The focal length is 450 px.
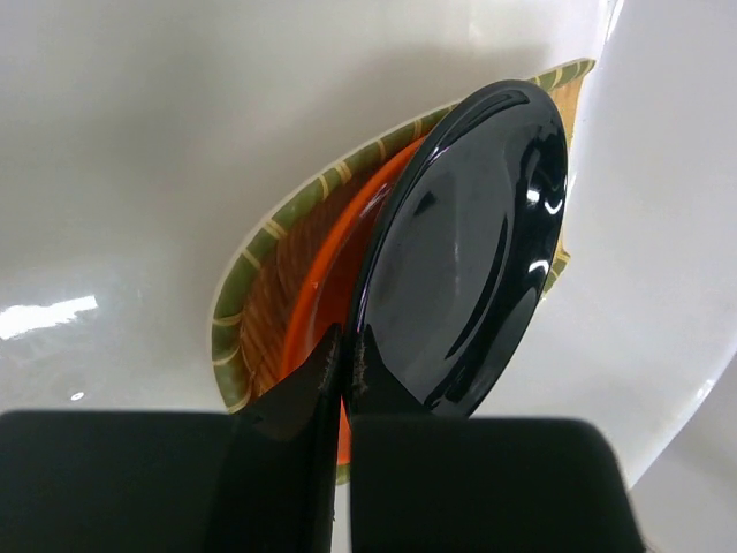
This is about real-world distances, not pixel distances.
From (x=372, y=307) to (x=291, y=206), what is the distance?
0.042 metres

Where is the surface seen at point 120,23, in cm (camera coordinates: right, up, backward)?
(-6.3, 6.5, -11.4)

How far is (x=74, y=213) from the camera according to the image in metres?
0.127

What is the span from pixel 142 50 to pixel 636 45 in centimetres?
26.0

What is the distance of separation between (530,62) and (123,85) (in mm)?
188

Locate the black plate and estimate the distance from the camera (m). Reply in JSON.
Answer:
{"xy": [466, 247], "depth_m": 0.181}

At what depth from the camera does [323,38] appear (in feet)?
0.491

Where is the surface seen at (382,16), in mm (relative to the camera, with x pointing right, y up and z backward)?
(5, 94, -160)

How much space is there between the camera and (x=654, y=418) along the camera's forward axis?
0.299m

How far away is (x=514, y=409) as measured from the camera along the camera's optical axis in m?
0.325

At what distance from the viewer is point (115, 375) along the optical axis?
6.21 inches

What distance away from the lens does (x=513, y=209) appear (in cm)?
19.5

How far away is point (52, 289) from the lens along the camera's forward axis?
0.432 ft

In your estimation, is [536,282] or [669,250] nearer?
[536,282]

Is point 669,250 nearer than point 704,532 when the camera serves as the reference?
Yes

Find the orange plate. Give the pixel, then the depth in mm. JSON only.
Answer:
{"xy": [328, 294], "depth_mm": 141}

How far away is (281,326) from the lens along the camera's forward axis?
0.487 feet

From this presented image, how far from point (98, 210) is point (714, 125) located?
29.4cm

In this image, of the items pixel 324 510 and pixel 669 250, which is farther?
pixel 669 250
